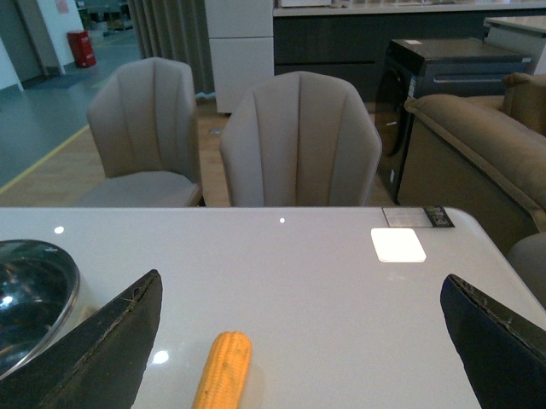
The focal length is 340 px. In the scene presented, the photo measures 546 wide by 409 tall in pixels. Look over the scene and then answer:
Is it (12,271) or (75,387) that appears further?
(12,271)

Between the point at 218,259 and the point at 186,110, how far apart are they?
75.3cm

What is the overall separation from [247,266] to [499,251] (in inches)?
19.38

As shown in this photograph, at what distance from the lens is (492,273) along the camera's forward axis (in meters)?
0.605

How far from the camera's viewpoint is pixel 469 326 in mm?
87

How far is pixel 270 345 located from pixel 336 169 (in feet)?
2.113

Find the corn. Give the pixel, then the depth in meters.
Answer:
[223, 371], 0.377 meters

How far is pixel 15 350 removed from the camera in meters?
0.448

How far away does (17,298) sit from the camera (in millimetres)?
458

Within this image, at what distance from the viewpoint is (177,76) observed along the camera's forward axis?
1.181 m

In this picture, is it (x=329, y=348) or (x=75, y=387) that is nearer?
(x=75, y=387)

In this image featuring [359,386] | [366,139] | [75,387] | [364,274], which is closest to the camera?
[75,387]

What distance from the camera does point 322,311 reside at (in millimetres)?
537

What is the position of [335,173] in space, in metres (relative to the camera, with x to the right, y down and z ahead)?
(0.186, -0.105, 1.014)

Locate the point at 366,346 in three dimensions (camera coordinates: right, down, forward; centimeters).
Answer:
(13.2, 19.6, 48.1)

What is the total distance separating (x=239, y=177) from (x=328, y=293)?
0.524m

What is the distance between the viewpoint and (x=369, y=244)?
2.231 feet

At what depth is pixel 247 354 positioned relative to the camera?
1.365ft
